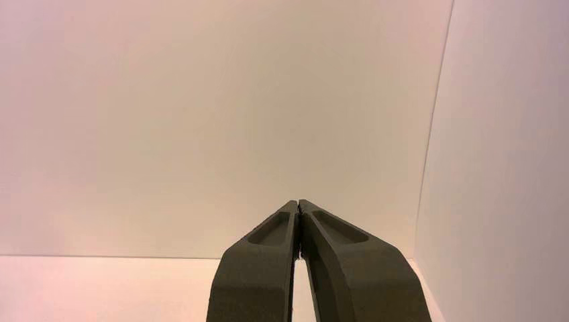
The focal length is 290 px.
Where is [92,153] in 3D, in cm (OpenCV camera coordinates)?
(-35.5, -1.6, 53.7)

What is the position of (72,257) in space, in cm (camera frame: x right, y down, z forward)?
(-43.5, 19.9, 59.1)

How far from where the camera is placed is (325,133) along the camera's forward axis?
0.520m

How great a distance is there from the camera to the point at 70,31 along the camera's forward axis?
1.502 ft

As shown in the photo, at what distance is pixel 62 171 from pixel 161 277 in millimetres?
281

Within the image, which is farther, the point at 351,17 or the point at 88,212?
the point at 88,212

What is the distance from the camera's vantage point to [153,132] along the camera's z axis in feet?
1.720

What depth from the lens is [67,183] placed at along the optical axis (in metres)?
0.554

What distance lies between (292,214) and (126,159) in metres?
0.522

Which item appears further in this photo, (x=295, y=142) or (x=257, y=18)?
(x=295, y=142)

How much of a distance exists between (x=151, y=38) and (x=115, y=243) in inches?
16.36

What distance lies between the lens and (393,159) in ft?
1.765

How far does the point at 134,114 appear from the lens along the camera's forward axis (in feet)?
1.683

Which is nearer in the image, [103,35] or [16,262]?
[103,35]

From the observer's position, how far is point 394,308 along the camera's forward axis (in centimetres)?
6.9

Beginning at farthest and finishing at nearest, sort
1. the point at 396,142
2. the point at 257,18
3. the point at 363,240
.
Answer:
1. the point at 396,142
2. the point at 257,18
3. the point at 363,240

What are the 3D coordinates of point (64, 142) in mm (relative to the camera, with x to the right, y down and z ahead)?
(-402, -37, 527)

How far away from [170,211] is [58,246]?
0.248 m

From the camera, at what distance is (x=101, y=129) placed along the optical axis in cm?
52.3

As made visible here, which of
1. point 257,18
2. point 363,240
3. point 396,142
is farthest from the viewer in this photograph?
point 396,142

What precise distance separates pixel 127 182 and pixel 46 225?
201 millimetres

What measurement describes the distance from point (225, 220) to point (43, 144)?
368 millimetres

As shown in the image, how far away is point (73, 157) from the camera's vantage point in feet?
1.763
